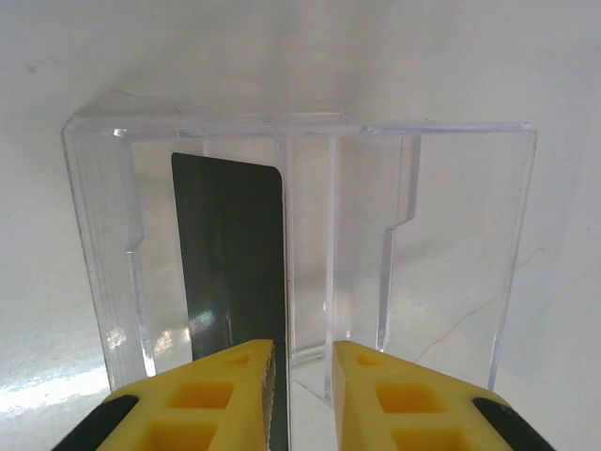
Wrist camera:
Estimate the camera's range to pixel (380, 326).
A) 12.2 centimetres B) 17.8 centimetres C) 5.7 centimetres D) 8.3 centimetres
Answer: B) 17.8 centimetres
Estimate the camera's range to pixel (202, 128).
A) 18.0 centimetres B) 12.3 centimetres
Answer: B) 12.3 centimetres
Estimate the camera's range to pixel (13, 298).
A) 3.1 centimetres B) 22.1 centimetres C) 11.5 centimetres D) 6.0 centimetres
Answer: C) 11.5 centimetres
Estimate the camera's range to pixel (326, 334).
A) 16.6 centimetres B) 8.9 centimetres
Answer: A) 16.6 centimetres
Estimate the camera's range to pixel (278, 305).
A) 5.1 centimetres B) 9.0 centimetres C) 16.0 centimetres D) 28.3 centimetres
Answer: B) 9.0 centimetres
